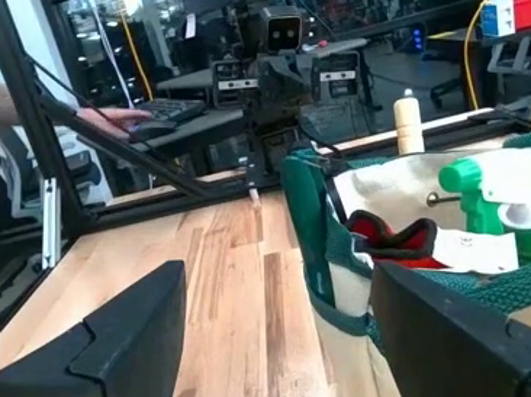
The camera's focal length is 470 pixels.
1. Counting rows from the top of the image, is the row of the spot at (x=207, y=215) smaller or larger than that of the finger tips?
Smaller.
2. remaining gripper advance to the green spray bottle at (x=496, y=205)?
11.5 cm.
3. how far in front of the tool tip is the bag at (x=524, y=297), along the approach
4.5 cm.
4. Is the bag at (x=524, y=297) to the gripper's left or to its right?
Right.
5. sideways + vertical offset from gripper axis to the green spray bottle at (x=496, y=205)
11.2 cm right; 2.7 cm down.
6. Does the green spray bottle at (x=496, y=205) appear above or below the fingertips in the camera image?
Above.
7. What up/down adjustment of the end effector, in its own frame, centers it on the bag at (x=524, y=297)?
3.4 cm down.
